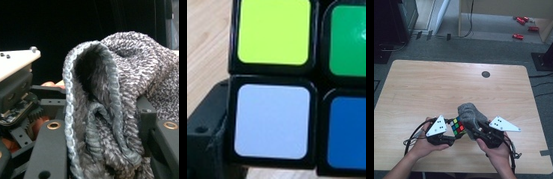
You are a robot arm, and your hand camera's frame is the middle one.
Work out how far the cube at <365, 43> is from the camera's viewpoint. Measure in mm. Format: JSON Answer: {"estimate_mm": 75}
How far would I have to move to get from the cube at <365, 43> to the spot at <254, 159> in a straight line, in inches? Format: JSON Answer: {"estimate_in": 1.5}
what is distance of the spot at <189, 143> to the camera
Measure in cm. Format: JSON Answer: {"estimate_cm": 7.5}
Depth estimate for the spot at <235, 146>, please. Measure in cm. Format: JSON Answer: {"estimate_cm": 7.9}
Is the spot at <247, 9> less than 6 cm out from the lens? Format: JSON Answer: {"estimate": false}
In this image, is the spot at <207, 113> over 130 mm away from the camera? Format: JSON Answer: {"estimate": false}
